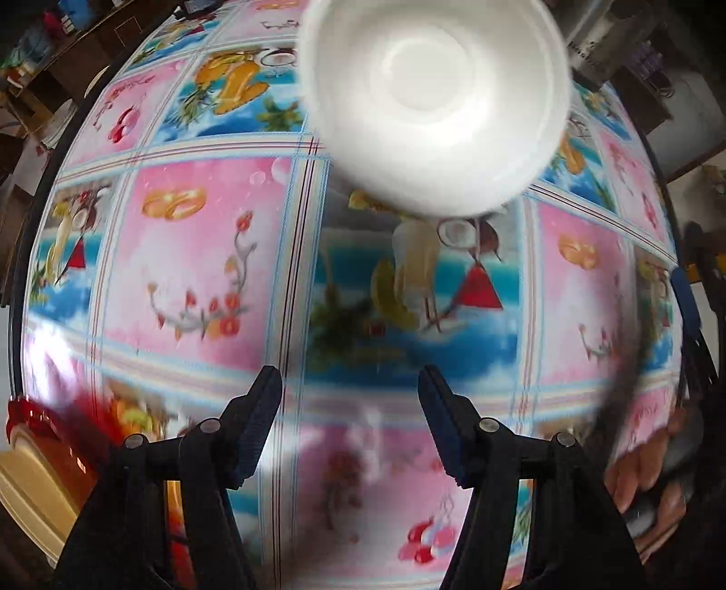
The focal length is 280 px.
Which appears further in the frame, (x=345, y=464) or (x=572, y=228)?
(x=572, y=228)

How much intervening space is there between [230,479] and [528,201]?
22.0 cm

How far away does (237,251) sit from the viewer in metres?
0.146

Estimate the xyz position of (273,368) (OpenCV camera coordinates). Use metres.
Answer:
(-0.032, 0.030, 0.113)

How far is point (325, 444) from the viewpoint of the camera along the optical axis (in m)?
0.134

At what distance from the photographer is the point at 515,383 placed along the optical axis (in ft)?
0.466

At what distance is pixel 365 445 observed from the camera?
0.135 metres

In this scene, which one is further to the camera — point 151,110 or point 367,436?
point 151,110

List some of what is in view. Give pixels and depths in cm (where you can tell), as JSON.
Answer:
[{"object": "worktop", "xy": [199, 254], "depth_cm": 14.5}, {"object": "white bowl", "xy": [433, 100]}]

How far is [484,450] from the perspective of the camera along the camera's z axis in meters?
0.066

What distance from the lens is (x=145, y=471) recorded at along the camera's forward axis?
50 millimetres

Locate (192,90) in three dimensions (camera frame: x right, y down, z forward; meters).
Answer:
(-0.135, -0.178, 0.163)

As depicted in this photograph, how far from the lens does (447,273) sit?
0.149 m

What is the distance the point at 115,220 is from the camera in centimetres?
14.6

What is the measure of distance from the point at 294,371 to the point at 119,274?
0.137 metres

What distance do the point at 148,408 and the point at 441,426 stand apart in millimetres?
164

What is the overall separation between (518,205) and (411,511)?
20.7 centimetres
